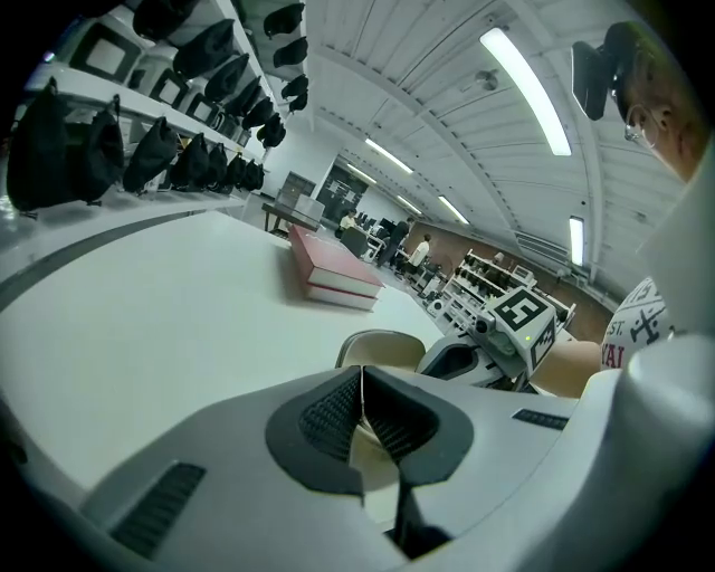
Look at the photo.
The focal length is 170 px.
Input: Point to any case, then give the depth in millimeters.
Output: 374,348, 207 millimeters
